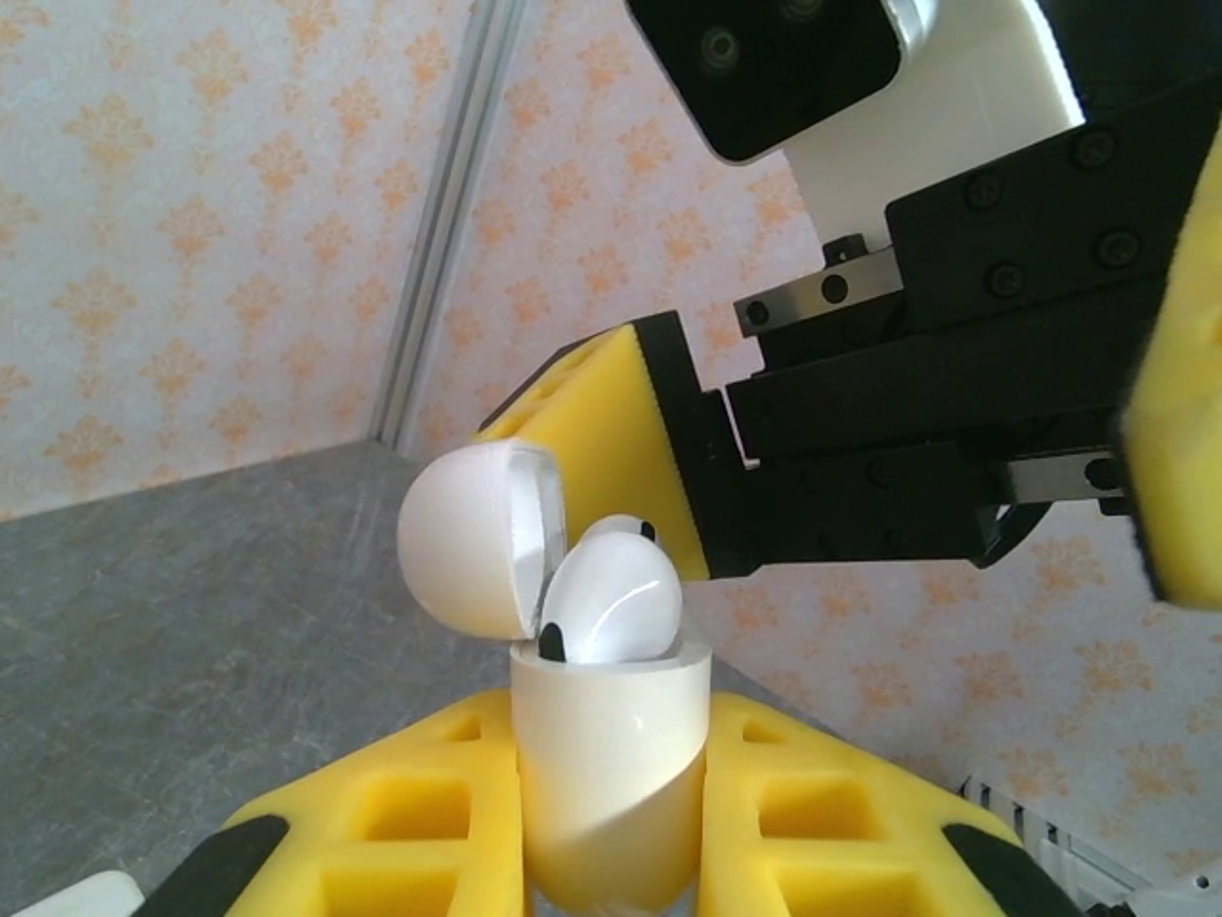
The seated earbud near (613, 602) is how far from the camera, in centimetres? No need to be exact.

7cm

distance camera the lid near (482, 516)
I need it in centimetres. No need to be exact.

7cm

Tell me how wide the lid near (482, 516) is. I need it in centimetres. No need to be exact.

2cm

